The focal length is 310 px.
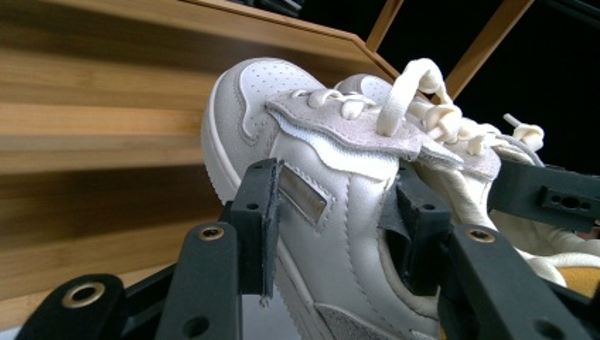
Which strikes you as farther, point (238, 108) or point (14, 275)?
point (14, 275)

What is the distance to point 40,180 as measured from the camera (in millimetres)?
308

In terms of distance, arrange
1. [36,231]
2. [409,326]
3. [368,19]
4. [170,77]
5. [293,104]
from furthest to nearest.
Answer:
[368,19]
[36,231]
[170,77]
[293,104]
[409,326]

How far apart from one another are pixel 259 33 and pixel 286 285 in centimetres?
29.3

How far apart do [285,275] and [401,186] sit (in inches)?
1.82

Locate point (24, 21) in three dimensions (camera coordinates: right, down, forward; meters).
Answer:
(-0.170, -0.091, 0.188)

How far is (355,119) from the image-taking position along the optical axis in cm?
10.9

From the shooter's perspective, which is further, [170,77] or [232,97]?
[170,77]

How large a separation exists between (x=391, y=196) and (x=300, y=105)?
0.163ft

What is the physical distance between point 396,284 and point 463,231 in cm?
2.4

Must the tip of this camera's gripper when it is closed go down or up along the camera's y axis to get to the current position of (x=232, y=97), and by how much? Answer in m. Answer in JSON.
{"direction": "up", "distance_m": 0.041}

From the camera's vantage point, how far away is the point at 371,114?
117 millimetres

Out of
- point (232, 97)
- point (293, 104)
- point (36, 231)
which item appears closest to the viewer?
point (293, 104)

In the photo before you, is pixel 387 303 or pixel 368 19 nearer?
pixel 387 303

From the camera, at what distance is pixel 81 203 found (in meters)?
0.308

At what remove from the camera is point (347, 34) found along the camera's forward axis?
438 millimetres

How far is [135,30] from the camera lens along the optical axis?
9.13 inches

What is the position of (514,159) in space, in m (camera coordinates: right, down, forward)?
(0.102, -0.005, 0.145)

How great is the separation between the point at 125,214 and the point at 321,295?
29.5cm

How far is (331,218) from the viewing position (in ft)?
0.298

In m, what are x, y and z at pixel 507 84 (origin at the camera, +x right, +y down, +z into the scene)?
(0.682, -0.283, 1.004)

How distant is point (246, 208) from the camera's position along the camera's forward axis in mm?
75

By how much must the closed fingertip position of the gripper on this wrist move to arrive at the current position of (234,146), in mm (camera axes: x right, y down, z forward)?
(-38, -18, 18)

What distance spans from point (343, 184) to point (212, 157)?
68mm

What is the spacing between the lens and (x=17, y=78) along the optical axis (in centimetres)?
15.3

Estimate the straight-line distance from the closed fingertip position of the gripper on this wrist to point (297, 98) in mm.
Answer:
39

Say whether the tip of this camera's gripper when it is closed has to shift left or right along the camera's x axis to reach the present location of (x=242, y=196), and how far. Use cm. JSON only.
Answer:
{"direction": "left", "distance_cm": 2.5}
